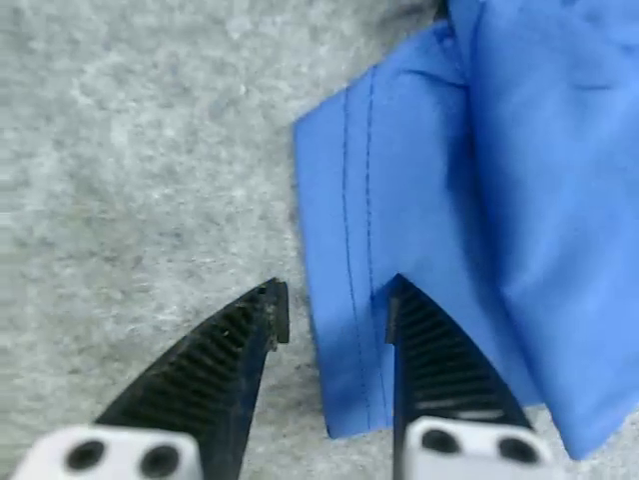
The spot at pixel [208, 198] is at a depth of 11 cm.
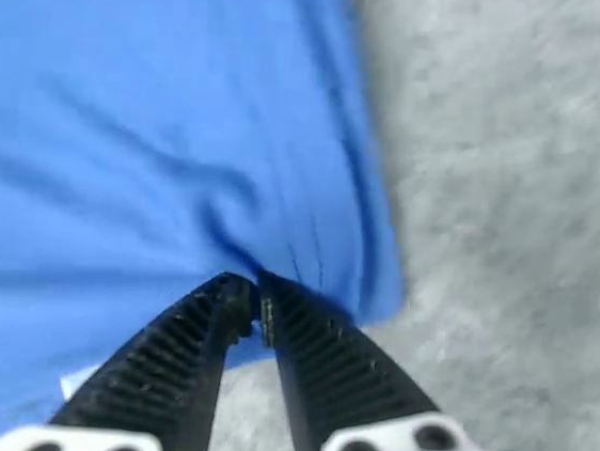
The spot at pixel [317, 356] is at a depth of 10 cm.
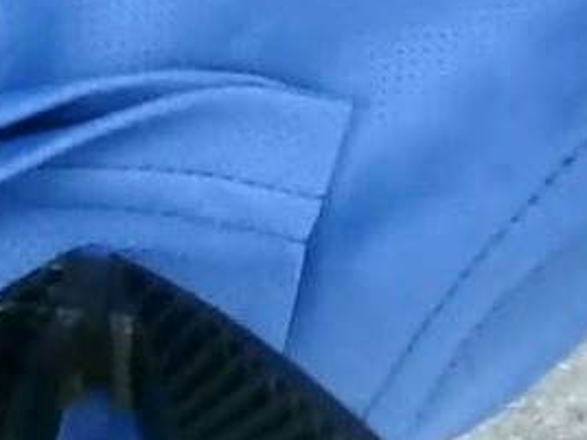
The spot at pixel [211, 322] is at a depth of 12 cm.
